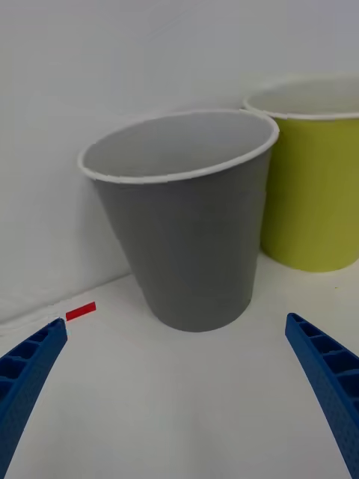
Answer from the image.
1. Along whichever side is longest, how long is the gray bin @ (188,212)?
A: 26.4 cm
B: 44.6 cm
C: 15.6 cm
A
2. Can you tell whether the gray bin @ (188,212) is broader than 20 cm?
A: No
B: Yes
A
